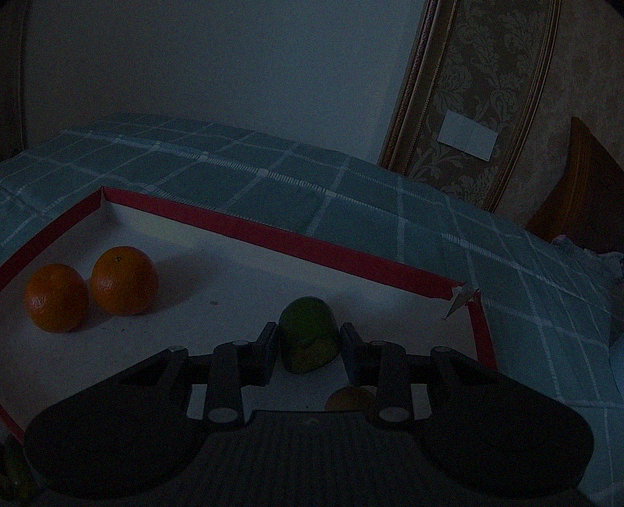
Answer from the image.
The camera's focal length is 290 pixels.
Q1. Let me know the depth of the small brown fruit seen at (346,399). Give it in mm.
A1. approx. 128 mm

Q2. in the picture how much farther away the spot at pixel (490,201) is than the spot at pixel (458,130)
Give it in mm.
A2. approx. 124 mm

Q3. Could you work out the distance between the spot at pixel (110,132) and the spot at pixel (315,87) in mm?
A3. approx. 490 mm

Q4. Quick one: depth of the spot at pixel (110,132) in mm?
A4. approx. 405 mm

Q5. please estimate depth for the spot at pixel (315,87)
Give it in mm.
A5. approx. 640 mm

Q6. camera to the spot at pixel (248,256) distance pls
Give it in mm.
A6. approx. 212 mm

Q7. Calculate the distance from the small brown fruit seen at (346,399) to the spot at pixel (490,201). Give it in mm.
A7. approx. 842 mm

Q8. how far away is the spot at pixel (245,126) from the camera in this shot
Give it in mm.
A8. approx. 699 mm

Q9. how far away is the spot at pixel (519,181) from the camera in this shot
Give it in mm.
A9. approx. 746 mm

